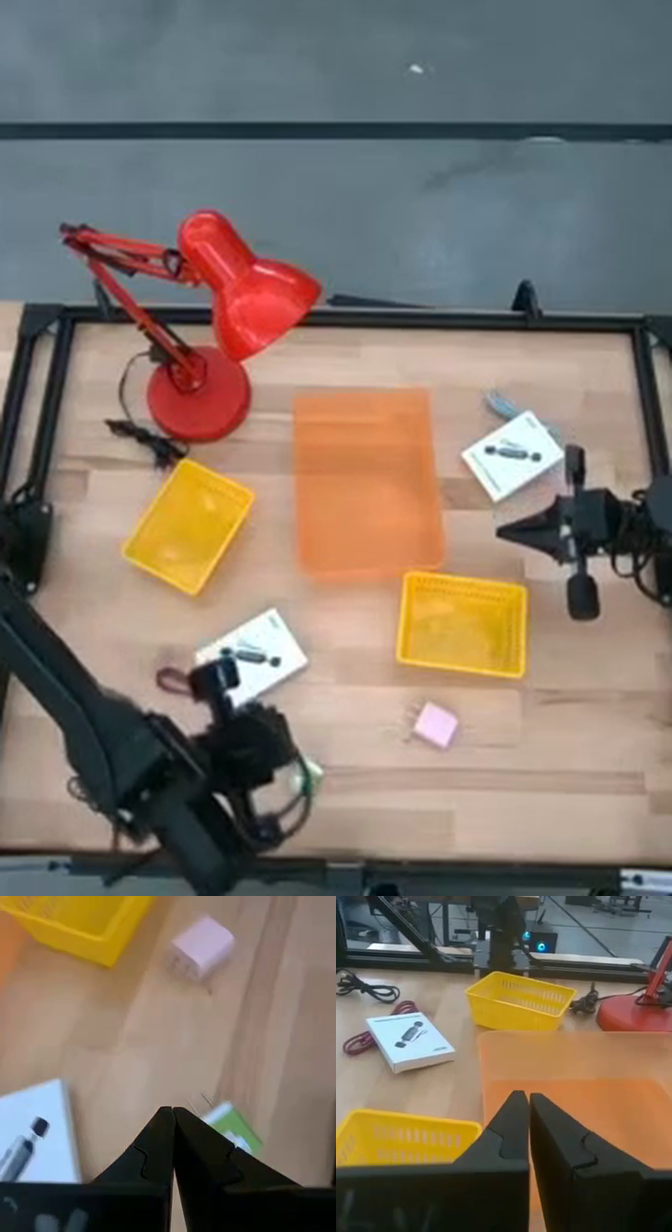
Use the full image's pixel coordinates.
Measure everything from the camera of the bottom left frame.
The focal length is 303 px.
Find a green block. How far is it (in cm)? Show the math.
Pixel: (233, 1127)
Opposite edges: (212, 1108), (260, 1146)
Size in the image = √((260 − 212)² + (1146 − 1108)²) = 61 px
Real size ≈ 4.0 cm
Depth = focal length × real size / size in the image = 303 × 4.0 / 61 = 19.9 cm
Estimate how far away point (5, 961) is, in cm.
31.3
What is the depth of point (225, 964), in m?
0.285
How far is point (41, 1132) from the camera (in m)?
0.226
